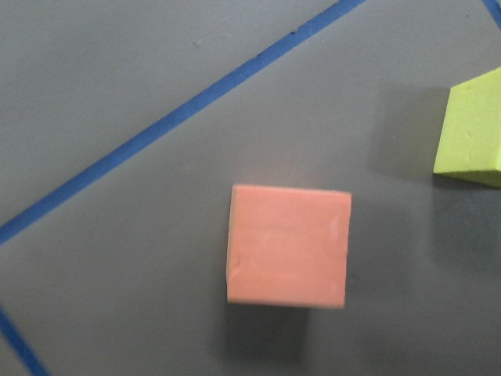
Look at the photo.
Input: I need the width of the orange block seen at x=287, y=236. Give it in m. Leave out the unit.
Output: 0.062
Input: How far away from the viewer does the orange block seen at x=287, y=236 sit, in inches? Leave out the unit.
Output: 7.5
